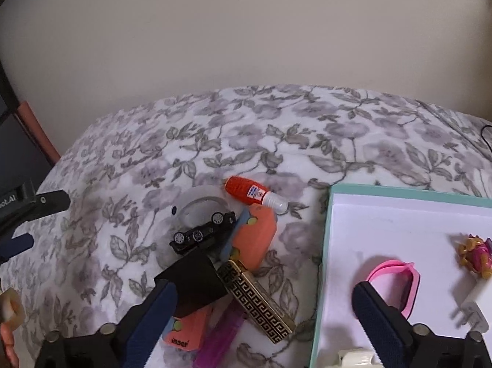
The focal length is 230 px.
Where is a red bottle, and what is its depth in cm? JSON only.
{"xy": [249, 190], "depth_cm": 24.4}
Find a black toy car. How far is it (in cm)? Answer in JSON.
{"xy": [203, 234], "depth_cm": 21.4}
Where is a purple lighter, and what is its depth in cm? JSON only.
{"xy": [218, 344], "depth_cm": 16.9}
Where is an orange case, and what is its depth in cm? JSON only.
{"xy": [255, 241], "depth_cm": 20.7}
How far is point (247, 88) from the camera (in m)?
0.44
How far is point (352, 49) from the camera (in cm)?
32.8
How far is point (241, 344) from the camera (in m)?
0.17
